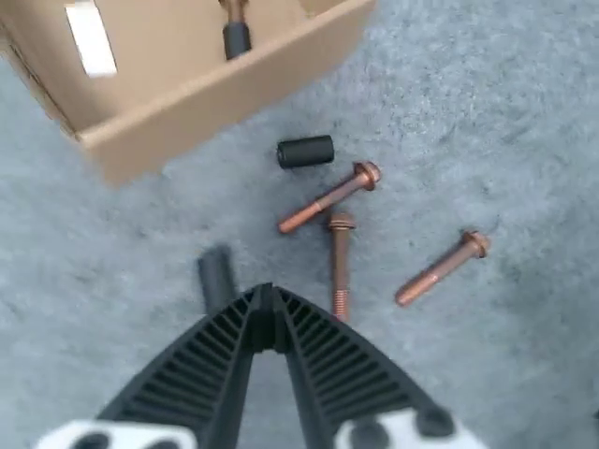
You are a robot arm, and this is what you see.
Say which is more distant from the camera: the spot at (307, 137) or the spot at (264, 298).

spot at (307, 137)

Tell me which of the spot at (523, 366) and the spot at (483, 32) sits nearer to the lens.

spot at (523, 366)

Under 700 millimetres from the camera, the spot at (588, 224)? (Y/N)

Y

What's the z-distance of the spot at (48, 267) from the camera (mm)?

235

